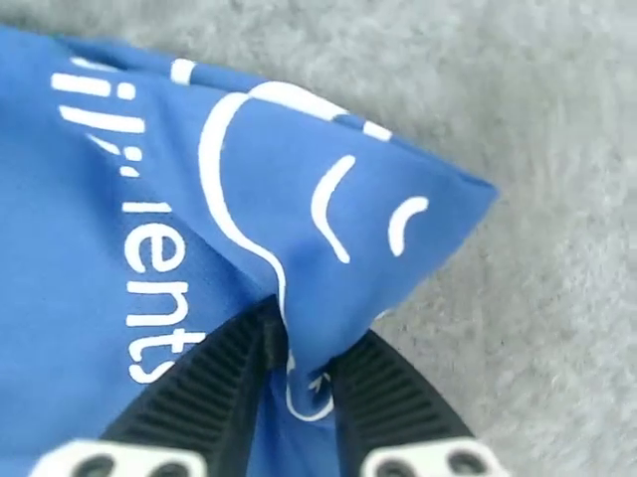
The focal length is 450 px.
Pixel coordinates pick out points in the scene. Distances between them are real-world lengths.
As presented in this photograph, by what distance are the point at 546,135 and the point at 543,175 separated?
15 millimetres

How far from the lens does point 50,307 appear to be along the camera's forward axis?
0.130 m

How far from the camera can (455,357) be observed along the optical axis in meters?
0.180

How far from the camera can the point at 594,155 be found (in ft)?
0.581

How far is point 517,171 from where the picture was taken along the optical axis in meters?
0.170

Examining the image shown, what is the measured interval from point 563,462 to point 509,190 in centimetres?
13.3

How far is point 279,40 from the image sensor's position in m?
0.139

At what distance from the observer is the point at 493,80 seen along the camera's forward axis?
0.159 m

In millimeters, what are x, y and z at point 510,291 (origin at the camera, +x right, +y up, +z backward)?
(73, -21, -181)

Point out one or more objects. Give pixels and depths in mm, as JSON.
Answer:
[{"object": "blue shirt", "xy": [150, 149], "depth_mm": 127}]

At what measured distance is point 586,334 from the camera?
0.195m

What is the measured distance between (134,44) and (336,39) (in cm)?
6.0

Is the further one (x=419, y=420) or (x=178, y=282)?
(x=178, y=282)

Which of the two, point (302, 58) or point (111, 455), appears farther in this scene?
point (302, 58)

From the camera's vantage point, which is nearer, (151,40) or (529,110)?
(151,40)

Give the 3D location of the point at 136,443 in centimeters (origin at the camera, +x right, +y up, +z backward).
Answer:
(-3.3, -3.5, -7.8)

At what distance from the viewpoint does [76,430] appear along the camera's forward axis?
0.137m

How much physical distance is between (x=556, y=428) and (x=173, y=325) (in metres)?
0.173
